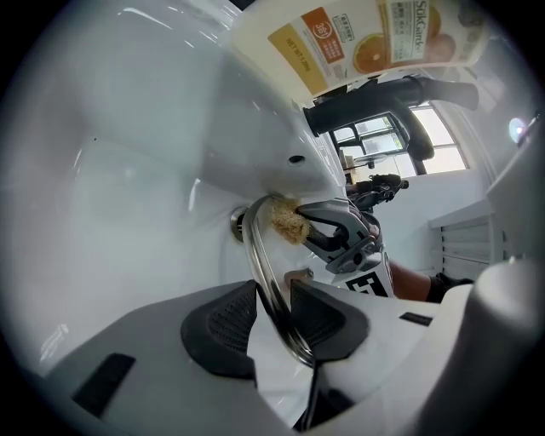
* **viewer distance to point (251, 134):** 11.6 cm
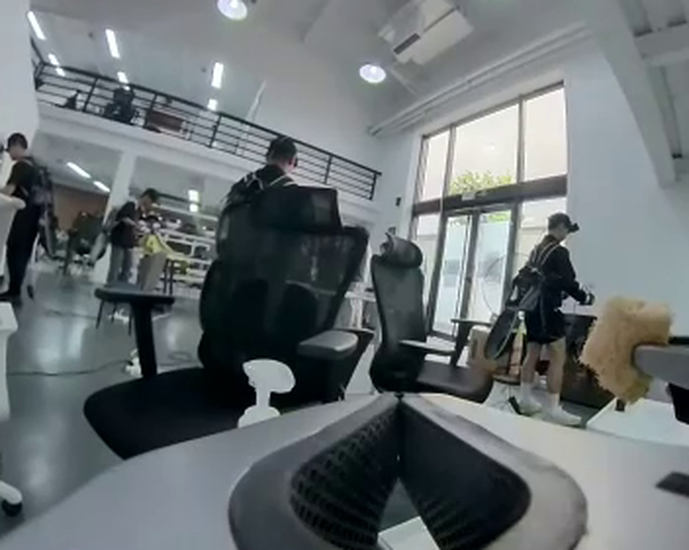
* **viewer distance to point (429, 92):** 468.7 cm
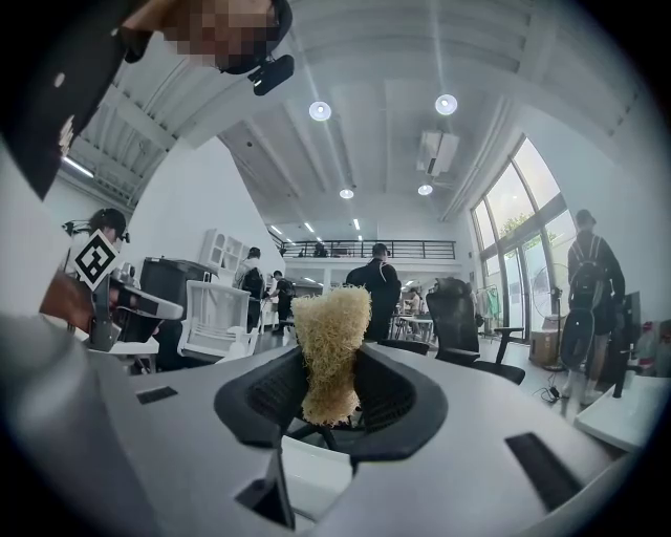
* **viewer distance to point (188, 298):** 83.7 cm
